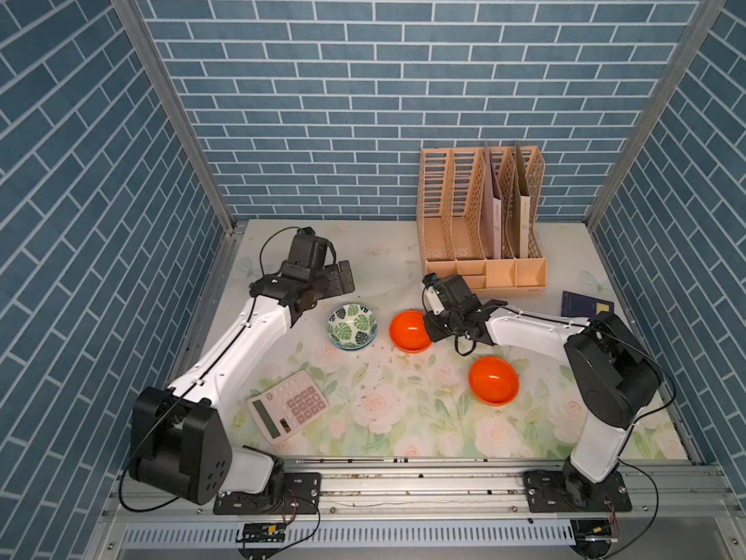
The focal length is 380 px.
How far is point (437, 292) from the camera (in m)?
0.777
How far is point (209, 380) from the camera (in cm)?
44.9
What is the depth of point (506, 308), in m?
0.662
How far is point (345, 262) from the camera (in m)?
0.782
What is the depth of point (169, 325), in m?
0.951
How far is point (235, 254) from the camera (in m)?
1.159
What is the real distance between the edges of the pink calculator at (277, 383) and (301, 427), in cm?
11.2
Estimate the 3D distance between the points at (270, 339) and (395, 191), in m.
0.732
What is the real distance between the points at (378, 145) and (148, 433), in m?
0.842
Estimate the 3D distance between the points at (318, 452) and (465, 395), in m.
0.348
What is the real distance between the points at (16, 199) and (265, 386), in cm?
57.0
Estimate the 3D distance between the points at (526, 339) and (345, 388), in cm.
46.6
